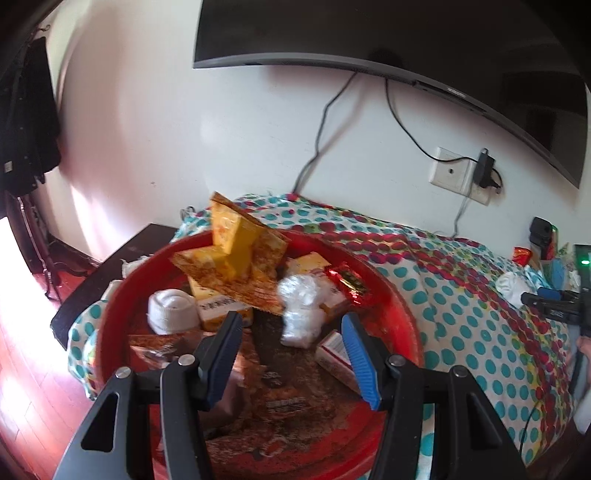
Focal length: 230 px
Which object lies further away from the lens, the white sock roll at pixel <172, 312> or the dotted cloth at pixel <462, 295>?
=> The dotted cloth sits farther back.
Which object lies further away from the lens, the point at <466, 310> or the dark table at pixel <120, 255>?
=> The dark table at pixel <120, 255> sits farther back.
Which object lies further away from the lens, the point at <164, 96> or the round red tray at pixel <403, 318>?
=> The point at <164, 96> sits farther back.
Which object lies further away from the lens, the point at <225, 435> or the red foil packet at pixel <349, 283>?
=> The red foil packet at pixel <349, 283> sits farther back.
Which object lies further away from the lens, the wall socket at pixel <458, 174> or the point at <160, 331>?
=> The wall socket at pixel <458, 174> sits farther back.
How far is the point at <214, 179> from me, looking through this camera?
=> That's 536 millimetres.
